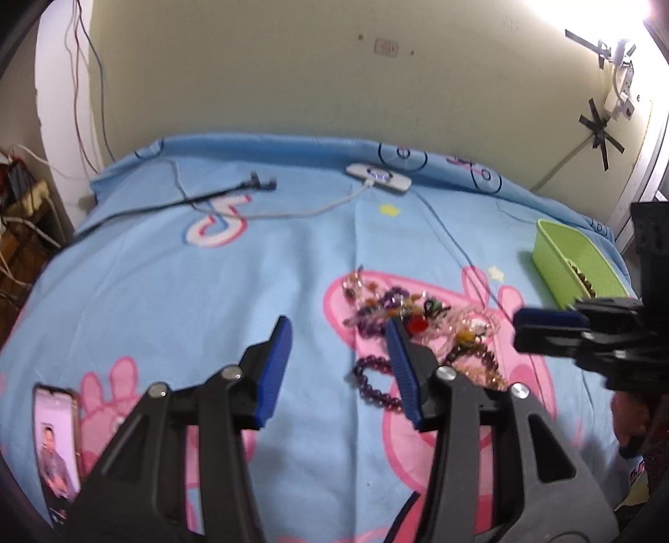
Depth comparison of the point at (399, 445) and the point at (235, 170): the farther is the point at (235, 170).
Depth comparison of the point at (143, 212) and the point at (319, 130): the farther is the point at (319, 130).
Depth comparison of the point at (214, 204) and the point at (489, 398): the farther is the point at (214, 204).
